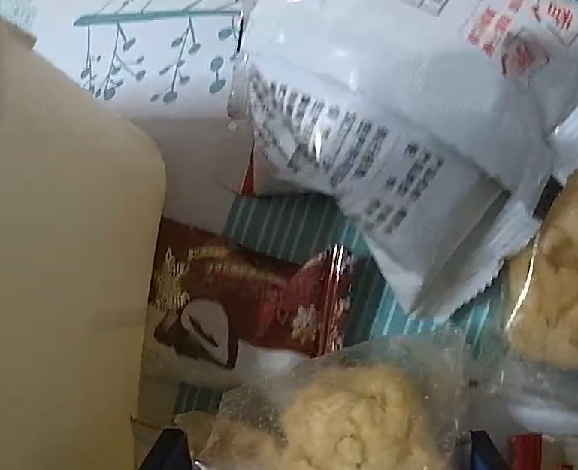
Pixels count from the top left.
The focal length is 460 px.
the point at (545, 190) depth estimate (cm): 8.9
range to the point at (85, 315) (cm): 10.9
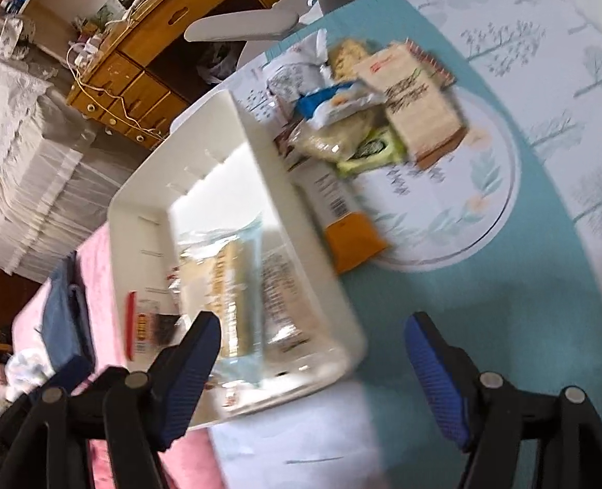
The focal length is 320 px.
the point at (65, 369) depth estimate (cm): 15.2
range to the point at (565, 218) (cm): 20.0
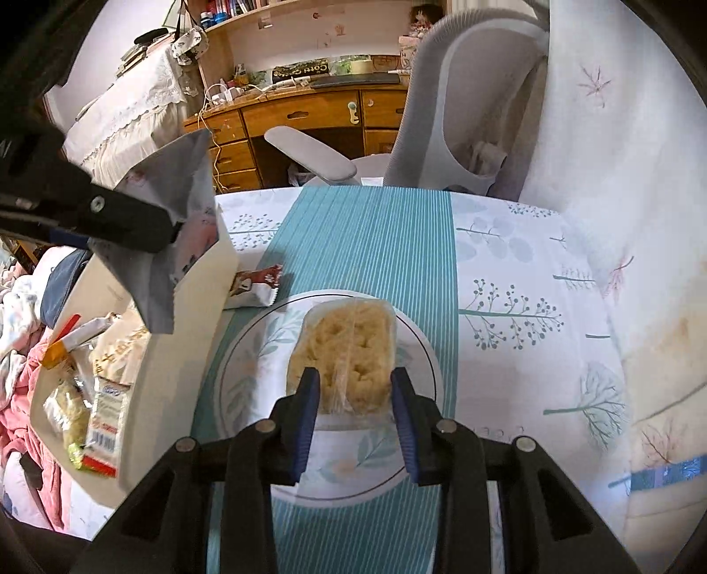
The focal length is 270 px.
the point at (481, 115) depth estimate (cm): 41.3
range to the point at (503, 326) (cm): 23.5
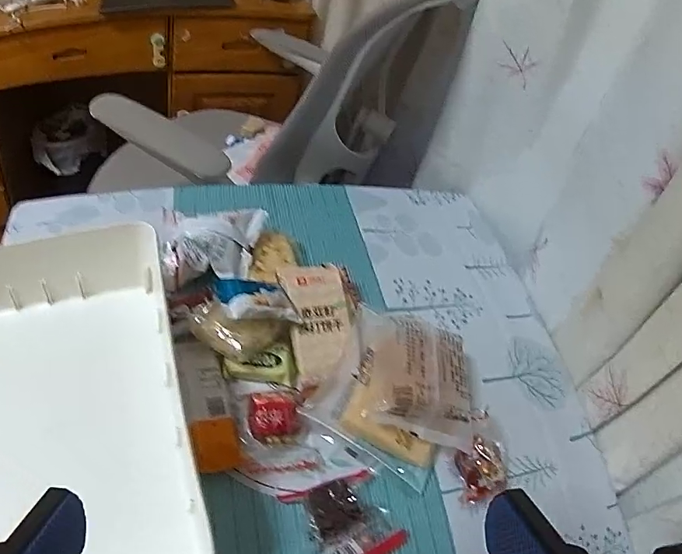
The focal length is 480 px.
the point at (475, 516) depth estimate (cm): 38.6
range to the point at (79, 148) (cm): 134.1
